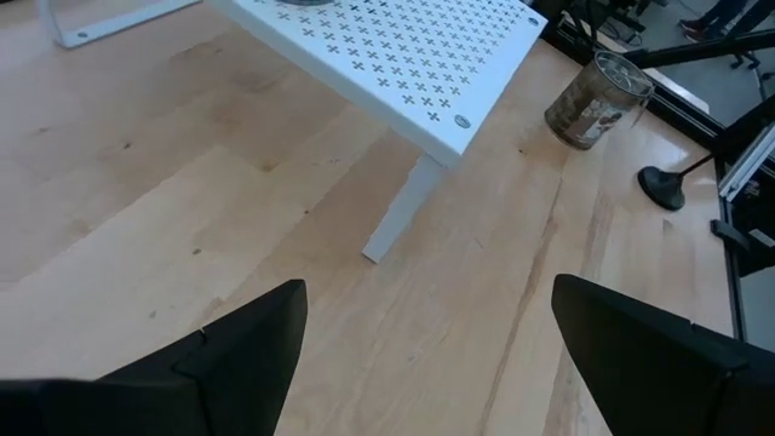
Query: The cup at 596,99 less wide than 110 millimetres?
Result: Yep.
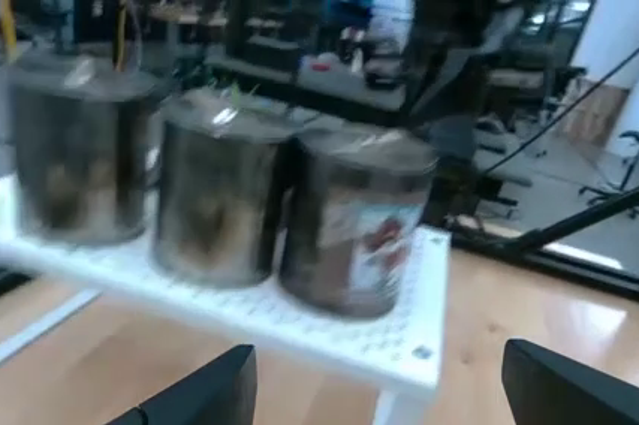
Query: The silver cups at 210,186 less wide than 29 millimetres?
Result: Nope.
